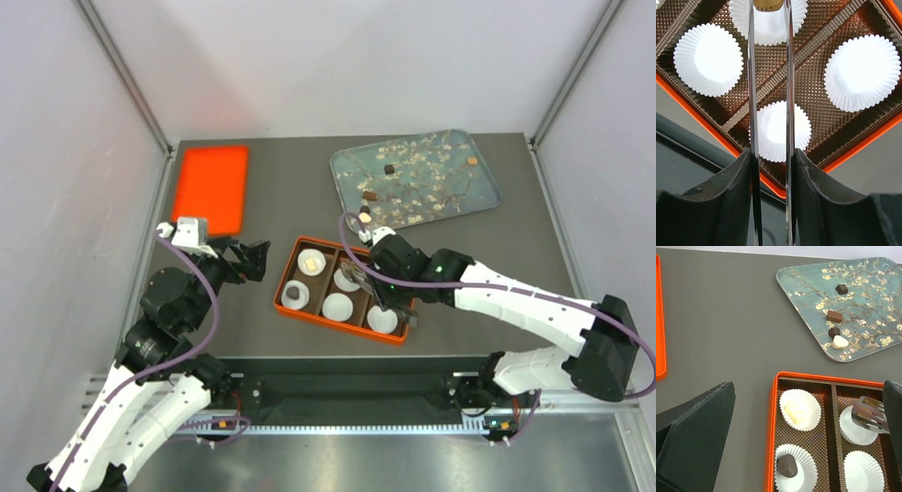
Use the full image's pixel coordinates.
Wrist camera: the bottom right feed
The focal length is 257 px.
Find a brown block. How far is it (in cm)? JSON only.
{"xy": [834, 316], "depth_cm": 60.7}
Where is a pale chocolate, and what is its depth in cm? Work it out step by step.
Pixel: (798, 410)
Edge pixels: (790, 400), (805, 420)
Apparent size = sqrt((805 - 790)**2 + (420 - 400)**2) = 25 px
Real size ~ 4.1 cm
Depth = focal length * real size / apparent size = 257 * 4.1 / 25 = 42.1 cm
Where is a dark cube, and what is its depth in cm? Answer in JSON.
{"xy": [841, 289], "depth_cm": 68.3}
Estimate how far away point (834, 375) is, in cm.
52.7
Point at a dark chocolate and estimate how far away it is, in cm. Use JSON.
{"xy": [787, 466], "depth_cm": 37.6}
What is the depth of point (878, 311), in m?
0.69
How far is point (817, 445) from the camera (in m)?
0.42
